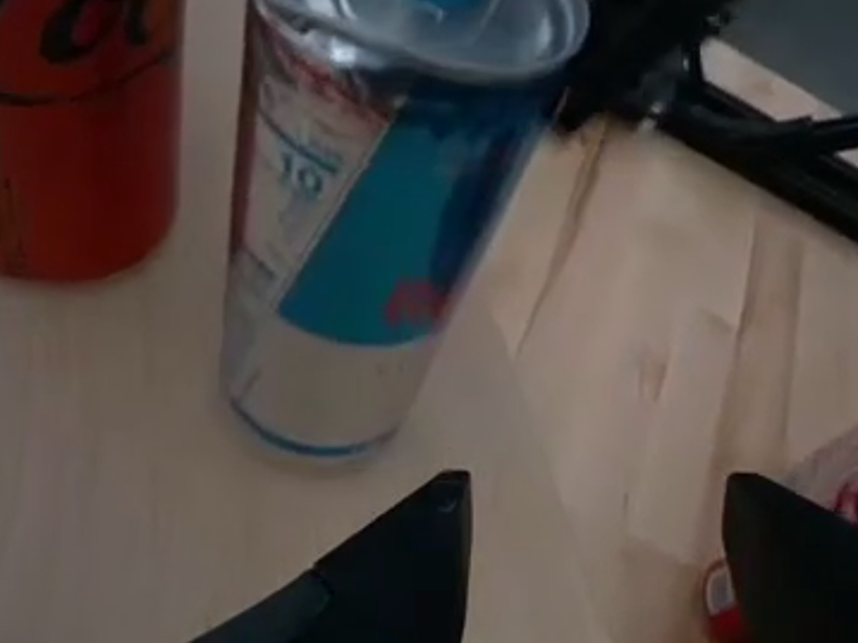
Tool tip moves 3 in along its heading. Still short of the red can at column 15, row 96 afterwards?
no

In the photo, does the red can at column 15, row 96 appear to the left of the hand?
yes

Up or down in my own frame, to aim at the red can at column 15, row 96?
up

